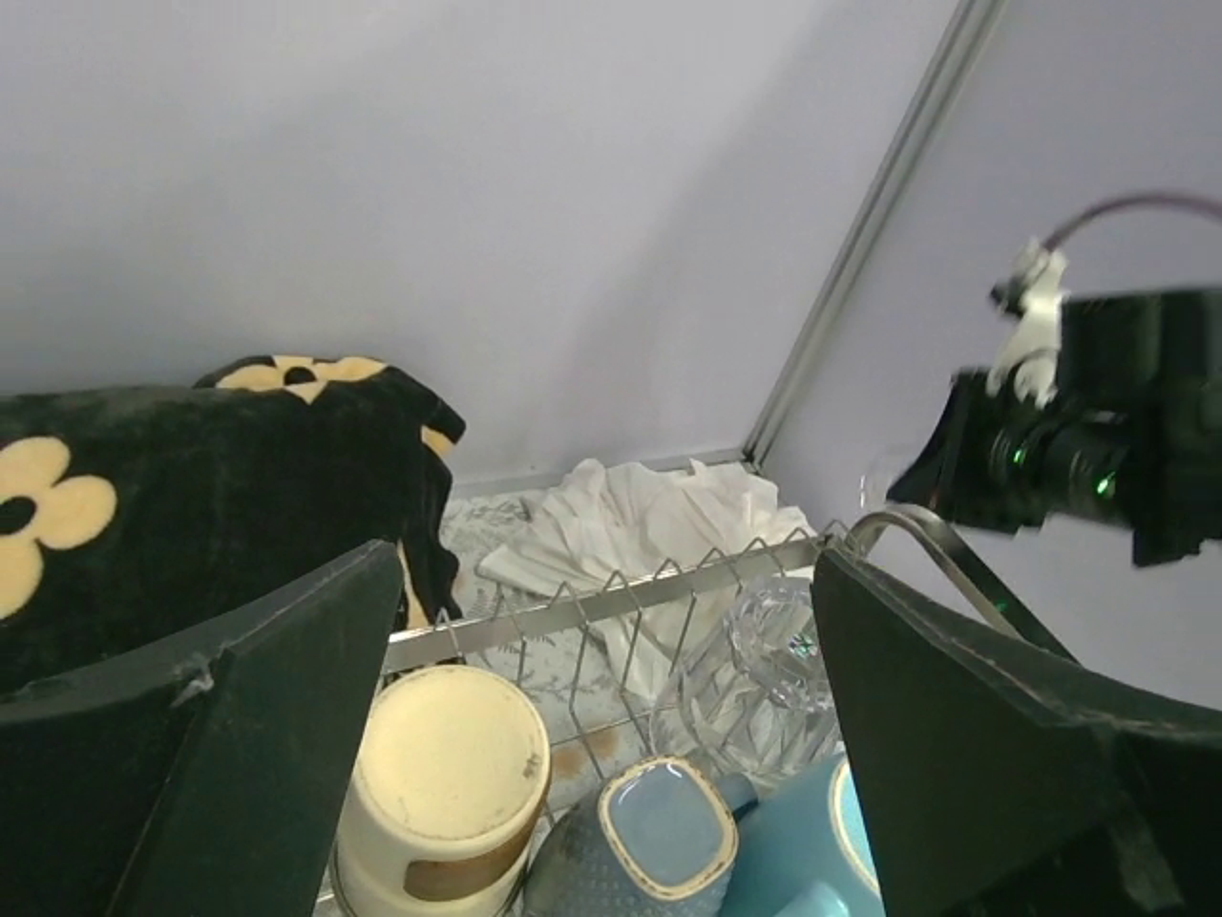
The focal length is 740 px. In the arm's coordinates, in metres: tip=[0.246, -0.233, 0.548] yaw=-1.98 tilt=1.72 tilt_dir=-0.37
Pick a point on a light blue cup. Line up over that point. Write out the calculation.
Light blue cup: pixel (646, 849)
Where the gripper would land: (496, 816)
Offset right in the image: about 0.046 m
Offset up in the image: about -0.006 m
Image right, in the arm's axes = (cos(yaw), sin(yaw)) = (cos(-1.98), sin(-1.98)) = (-0.398, -0.917)
Image up, in the arm's axes = (-sin(yaw), cos(yaw)) = (0.917, -0.398)
Move = offset right * image right + offset up * image up = 0.046 * (-0.398, -0.917) + (-0.006) * (0.917, -0.398) = (-0.024, -0.040) m
New position = tip + move = (0.246, -0.233) + (-0.024, -0.040) = (0.222, -0.273) m
Length of the move = sqrt((-0.024)^2 + (-0.040)^2) = 0.047 m
Lined up before moving (within 0.02 m)? 0.047 >= 0.02, so no
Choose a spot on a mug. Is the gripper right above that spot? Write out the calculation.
Mug: pixel (451, 774)
Where the gripper would land: (496, 816)
Offset right in the image: about -0.016 m
Offset up in the image: about 0.012 m
Image right, in the arm's axes = (cos(yaw), sin(yaw)) = (cos(-1.98), sin(-1.98)) = (-0.398, -0.917)
Image up, in the arm's axes = (-sin(yaw), cos(yaw)) = (0.917, -0.398)
Move = offset right * image right + offset up * image up = -0.016 * (-0.398, -0.917) + 0.012 * (0.917, -0.398) = (0.017, 0.010) m
New position = tip + move = (0.246, -0.233) + (0.017, 0.010) = (0.263, -0.223) m
Length of the move = sqrt(0.017^2 + 0.010^2) = 0.01972 m
Lined up (within 0.02 m)? 0.01972 < 0.02, so yes
